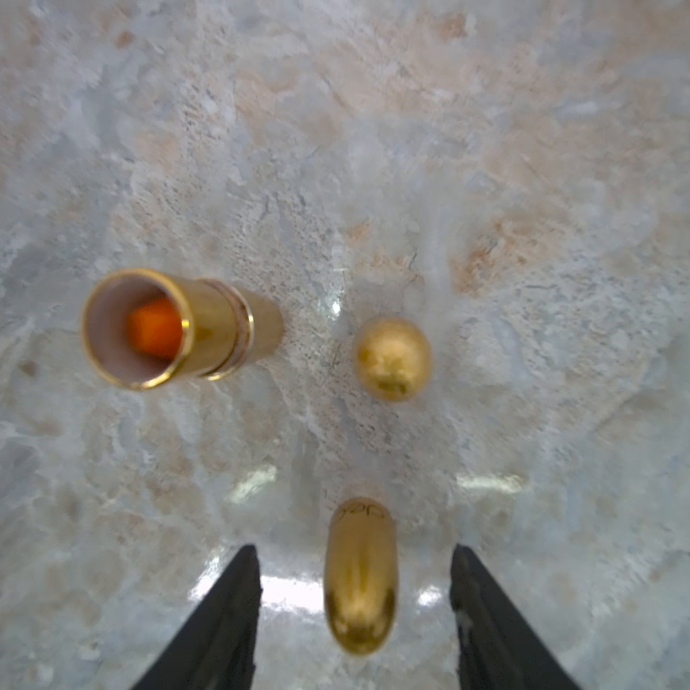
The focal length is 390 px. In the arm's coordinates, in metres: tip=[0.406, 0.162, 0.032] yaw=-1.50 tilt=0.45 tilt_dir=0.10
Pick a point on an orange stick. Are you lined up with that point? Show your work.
Orange stick: pixel (167, 328)
Going straight down, the gripper lands at: (363, 565)
Error right in the picture ~ -0.029 m
Error up in the picture ~ 0.053 m
Picture right, in the arm's axes = (cos(yaw), sin(yaw)) = (cos(-1.50), sin(-1.50)) = (0.071, -0.997)
Picture up, in the arm's axes = (-sin(yaw), cos(yaw)) = (0.997, 0.071)
Move = error right * picture right + error up * picture up = -0.029 * (0.071, -0.997) + 0.053 * (0.997, 0.071) = (0.051, 0.033) m
Goal = tip + move = (0.406, 0.162) + (0.051, 0.033) = (0.457, 0.195) m
Distance to move = sqrt(0.051**2 + 0.033**2) = 0.061 m
Lined up (within 0.02 m)? 0.061 >= 0.02, so no
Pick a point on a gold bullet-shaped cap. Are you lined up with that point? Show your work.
Gold bullet-shaped cap: pixel (359, 573)
Going straight down, the gripper lands at: (363, 565)
Error right in the picture ~ -0.001 m
Error up in the picture ~ 0.005 m (as if seen from straight overhead; perspective puts the point's pixel below the landing spot)
Picture right, in the arm's axes = (cos(yaw), sin(yaw)) = (cos(-1.50), sin(-1.50)) = (0.071, -0.997)
Picture up, in the arm's axes = (-sin(yaw), cos(yaw)) = (0.997, 0.071)
Move = error right * picture right + error up * picture up = -0.001 * (0.071, -0.997) + 0.005 * (0.997, 0.071) = (0.005, 0.001) m
Goal = tip + move = (0.406, 0.162) + (0.005, 0.001) = (0.411, 0.163) m
Distance to move = sqrt(0.005**2 + 0.001**2) = 0.005 m
Lined up (within 0.02 m)? 0.005 < 0.02, so yes
